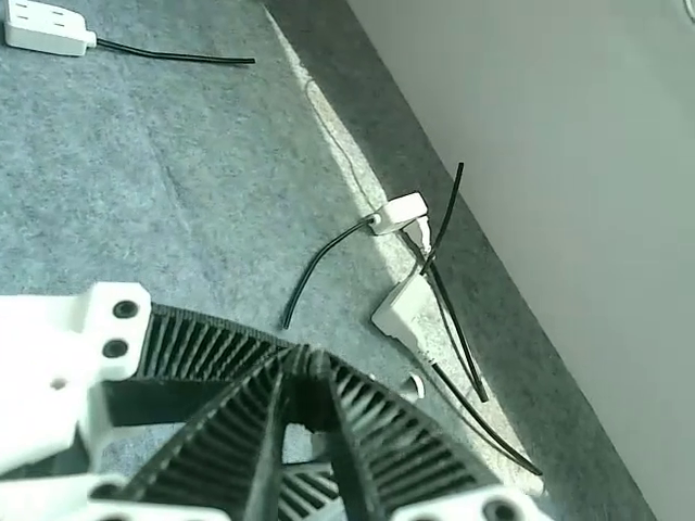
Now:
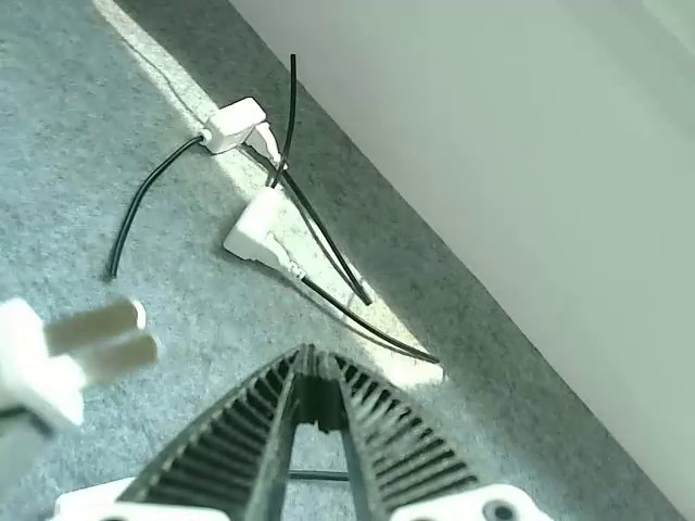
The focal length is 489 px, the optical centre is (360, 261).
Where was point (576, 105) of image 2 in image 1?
out of view
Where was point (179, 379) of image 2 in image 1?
hidden
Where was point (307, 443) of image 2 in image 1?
hidden
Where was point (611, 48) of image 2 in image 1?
out of view
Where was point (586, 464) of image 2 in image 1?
out of view
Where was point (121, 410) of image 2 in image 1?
hidden
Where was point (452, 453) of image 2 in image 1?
on the gripper
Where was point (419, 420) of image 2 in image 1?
on the gripper
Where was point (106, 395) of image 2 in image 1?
hidden
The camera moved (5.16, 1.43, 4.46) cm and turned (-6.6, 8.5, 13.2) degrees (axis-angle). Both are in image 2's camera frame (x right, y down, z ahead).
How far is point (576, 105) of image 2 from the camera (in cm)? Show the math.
In image 1: out of view, so can't triangulate
Depth: about 33.5 cm
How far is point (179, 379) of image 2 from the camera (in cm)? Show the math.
In image 1: hidden, so can't triangulate
Depth: about 28.3 cm
